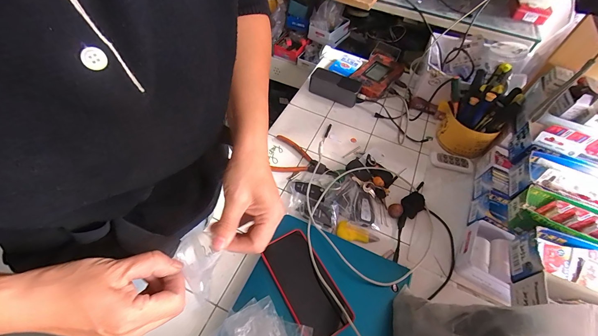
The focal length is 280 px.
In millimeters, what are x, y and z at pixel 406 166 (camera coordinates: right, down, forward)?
(244, -4, 632)

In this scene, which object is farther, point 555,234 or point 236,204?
point 555,234

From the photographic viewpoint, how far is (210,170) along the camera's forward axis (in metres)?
0.358

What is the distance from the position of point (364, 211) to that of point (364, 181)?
0.229ft

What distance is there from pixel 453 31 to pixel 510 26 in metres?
0.135

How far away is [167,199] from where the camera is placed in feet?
1.029

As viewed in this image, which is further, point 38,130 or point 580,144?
point 580,144

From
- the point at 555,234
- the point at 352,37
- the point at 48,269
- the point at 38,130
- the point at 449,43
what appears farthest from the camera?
the point at 352,37

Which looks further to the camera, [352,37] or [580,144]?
[352,37]

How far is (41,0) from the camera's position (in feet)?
0.473

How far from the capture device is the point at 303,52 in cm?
103.7

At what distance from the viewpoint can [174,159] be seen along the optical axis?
26.4 cm

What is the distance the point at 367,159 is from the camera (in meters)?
0.610

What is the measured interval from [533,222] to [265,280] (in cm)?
39.7

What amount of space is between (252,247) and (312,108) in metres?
0.513

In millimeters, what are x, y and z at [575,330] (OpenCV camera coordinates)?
(253, 148, 254)

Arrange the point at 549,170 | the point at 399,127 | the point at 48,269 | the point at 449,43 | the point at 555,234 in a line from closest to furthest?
the point at 48,269
the point at 555,234
the point at 549,170
the point at 399,127
the point at 449,43

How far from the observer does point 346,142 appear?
2.163 ft

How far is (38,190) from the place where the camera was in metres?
0.178

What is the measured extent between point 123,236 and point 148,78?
0.607ft

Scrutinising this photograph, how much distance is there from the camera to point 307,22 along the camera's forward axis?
3.468ft

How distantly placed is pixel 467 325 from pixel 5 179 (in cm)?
41.9

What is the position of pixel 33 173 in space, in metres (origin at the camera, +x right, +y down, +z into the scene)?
(-0.160, 0.003, 0.169)
